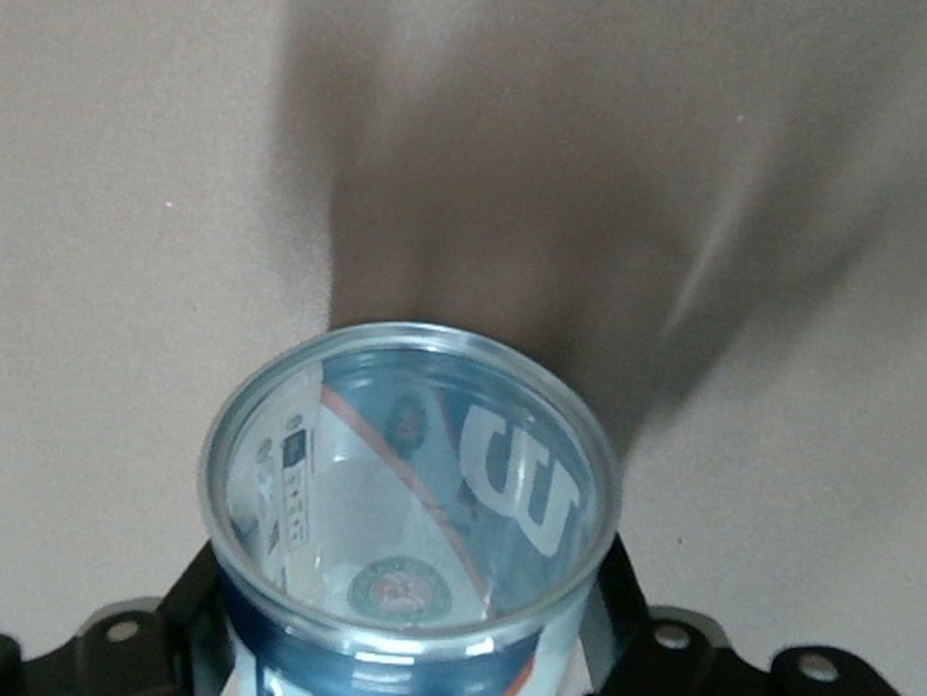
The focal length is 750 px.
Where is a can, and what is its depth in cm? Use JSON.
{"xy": [413, 494], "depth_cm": 17.3}
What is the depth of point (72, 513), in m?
0.23
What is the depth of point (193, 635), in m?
0.12
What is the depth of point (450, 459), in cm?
16.9
